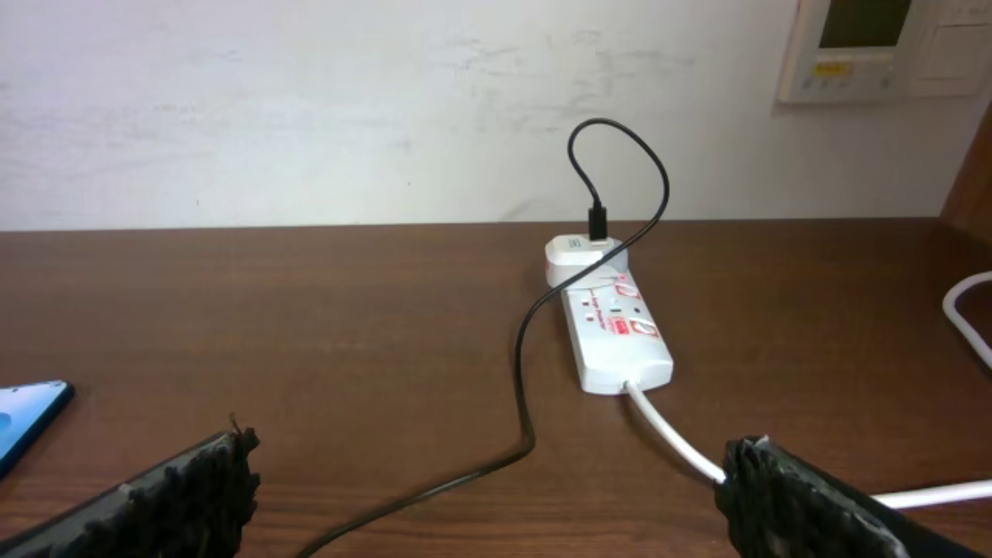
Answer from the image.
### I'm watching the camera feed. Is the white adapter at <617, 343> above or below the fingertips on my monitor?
above

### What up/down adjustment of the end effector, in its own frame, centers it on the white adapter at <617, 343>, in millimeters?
126 mm down

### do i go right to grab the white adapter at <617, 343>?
yes

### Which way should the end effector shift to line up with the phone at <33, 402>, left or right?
left

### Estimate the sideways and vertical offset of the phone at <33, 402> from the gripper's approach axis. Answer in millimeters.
321 mm left; 153 mm down

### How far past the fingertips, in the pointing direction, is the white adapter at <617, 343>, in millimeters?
245 mm

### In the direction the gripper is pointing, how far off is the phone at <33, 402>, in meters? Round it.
0.21 m

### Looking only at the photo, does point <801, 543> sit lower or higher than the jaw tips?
lower

